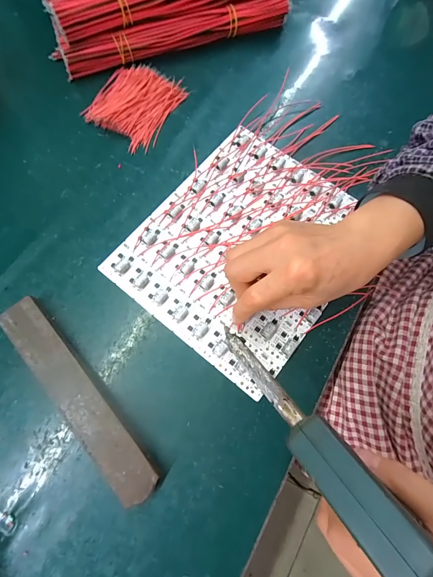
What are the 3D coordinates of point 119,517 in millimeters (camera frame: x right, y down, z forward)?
(-79, 185, 236)

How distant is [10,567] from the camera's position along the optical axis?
8.81 inches

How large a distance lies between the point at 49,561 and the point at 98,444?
9.4 cm

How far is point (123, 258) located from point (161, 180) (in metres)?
0.104

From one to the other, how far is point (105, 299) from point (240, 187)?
0.617 feet

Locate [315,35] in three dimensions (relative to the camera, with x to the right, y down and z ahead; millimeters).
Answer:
(133, -340, 392)

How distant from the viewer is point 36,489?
23.9cm

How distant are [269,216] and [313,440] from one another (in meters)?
0.224

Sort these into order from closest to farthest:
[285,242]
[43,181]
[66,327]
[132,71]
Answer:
[285,242] < [66,327] < [43,181] < [132,71]

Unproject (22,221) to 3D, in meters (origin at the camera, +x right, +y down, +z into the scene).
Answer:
(-0.209, -0.073, 0.314)

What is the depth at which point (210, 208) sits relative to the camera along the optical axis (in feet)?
1.049

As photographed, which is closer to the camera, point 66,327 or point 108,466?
point 108,466

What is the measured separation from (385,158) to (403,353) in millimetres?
223

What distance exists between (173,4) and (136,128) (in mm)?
159

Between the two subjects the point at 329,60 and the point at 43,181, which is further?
the point at 329,60

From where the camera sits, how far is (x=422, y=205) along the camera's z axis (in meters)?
0.240

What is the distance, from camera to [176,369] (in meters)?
0.271

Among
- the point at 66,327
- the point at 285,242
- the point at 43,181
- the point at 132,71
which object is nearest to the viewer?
the point at 285,242

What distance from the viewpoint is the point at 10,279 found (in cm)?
29.1

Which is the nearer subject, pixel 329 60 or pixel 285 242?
pixel 285 242

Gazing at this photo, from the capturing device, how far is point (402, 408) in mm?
299

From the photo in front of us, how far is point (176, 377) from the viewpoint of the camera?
0.269 m

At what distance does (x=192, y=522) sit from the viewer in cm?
23.7
